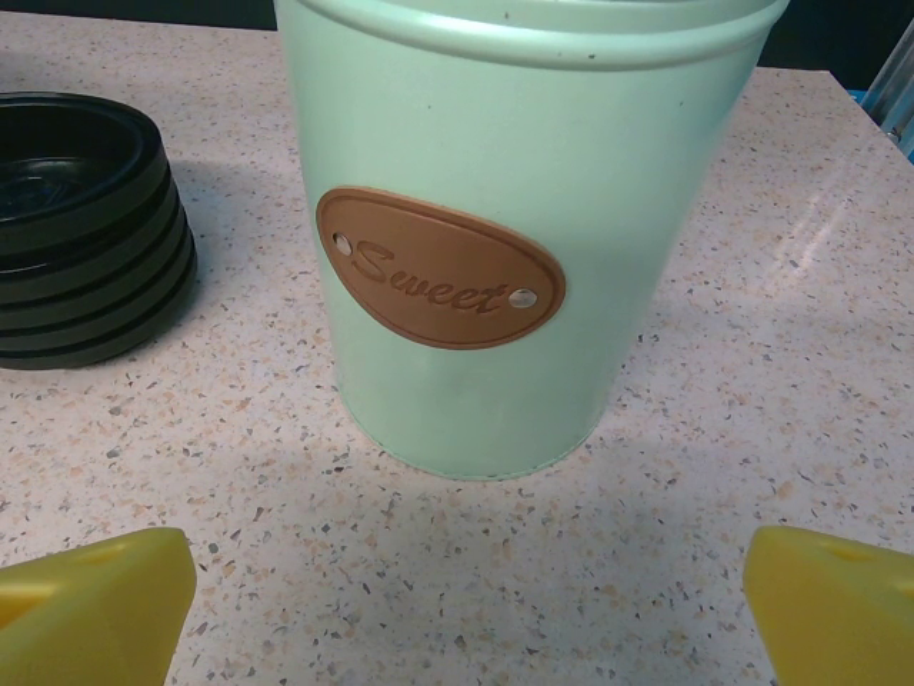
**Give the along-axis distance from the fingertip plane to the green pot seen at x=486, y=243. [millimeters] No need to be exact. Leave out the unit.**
38

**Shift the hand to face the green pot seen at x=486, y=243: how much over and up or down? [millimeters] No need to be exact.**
right by 4; up by 42

